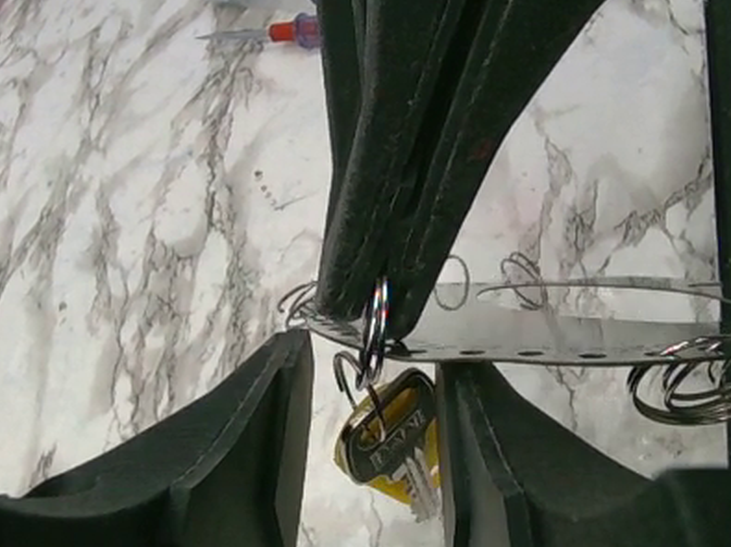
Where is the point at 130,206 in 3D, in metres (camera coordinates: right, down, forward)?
(-0.166, -0.048, 0.523)

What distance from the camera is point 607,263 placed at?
1.092 ft

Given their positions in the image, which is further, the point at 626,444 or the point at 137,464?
the point at 626,444

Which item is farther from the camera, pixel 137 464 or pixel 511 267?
pixel 511 267

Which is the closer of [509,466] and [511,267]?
[509,466]

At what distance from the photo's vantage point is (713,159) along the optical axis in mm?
337

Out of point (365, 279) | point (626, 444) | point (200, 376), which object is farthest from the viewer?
point (200, 376)

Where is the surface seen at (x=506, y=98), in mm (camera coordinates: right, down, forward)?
(20, -25, 103)

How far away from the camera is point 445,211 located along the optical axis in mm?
113

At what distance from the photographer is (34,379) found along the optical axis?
0.487 m

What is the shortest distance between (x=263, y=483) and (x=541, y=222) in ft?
0.921

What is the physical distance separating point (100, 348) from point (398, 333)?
1.268 ft

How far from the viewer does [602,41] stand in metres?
0.392

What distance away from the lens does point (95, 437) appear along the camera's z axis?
1.432 ft

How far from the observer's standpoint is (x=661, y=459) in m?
0.285

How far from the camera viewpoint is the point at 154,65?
1.950ft

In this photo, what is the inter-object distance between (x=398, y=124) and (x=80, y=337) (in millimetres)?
428

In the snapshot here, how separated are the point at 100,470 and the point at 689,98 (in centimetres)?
34.7

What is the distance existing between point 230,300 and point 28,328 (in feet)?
0.569

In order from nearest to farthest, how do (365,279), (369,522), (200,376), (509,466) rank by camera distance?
(509,466) → (365,279) → (369,522) → (200,376)

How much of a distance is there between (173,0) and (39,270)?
0.260m

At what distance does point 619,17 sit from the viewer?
39.4 cm

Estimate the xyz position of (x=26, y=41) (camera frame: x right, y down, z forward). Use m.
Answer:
(-0.334, -0.230, 0.728)
